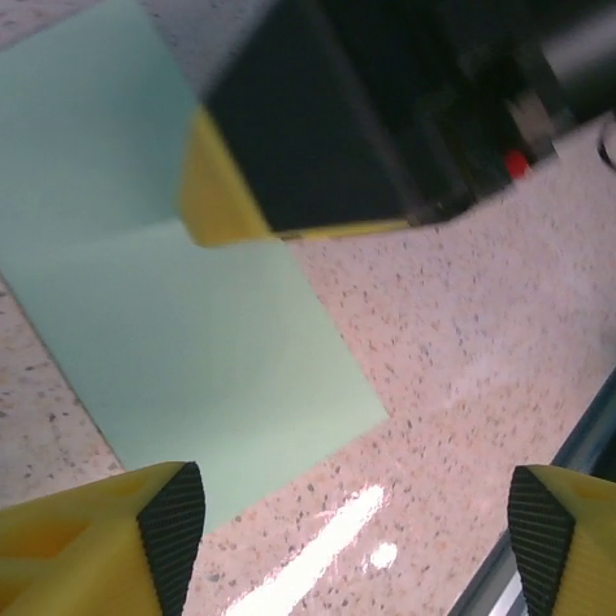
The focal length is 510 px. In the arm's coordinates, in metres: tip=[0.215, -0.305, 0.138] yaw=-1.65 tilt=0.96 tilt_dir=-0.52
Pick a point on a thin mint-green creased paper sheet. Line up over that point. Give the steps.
Thin mint-green creased paper sheet: at (202, 355)
Going straight down, the gripper lands at: (185, 488)
Gap right in the image ≈ 0.001 m
Gap up in the image ≈ 0.054 m
Image right, in the arm's axes = (cos(yaw), sin(yaw)) = (cos(-1.65), sin(-1.65)) = (-0.079, -0.997)
Image up, in the arm's axes = (-sin(yaw), cos(yaw)) = (0.997, -0.079)
Move = gap right · image right + gap up · image up = 0.001 · (-0.079, -0.997) + 0.054 · (0.997, -0.079) = (0.054, -0.005) m
Goal = tip + move = (0.215, -0.305) + (0.054, -0.005) = (0.269, -0.310) m
Distance to move = √(0.054² + (-0.005)²) = 0.054 m
Lined up already (within 0.02 m)? 0.054 ≥ 0.02, so no
